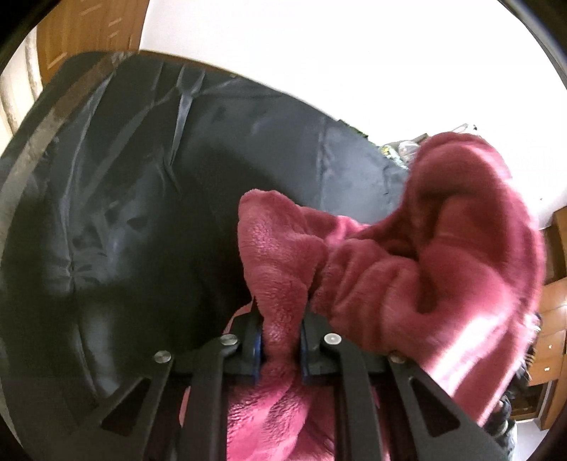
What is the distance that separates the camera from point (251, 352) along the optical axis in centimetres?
7.1

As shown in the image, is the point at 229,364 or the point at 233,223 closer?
the point at 229,364

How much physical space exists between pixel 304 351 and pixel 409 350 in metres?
0.047

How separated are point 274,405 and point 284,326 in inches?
1.49

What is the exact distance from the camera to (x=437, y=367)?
61 millimetres

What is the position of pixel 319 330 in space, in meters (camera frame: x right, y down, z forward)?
(0.016, 0.038, 0.085)

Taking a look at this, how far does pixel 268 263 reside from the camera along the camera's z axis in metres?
0.105

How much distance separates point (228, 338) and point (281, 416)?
4.4 cm

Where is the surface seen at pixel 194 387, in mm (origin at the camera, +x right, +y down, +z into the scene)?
(-26, 44, 50)

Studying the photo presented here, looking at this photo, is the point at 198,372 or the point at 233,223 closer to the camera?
the point at 198,372

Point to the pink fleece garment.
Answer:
(407, 277)

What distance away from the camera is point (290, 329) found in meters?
0.087

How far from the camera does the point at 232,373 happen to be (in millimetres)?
63

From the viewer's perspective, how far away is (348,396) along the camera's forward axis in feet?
0.159

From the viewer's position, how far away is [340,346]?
72 millimetres

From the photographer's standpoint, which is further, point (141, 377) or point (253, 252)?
point (253, 252)

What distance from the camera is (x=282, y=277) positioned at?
0.100 m

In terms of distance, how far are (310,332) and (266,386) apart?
0.030m
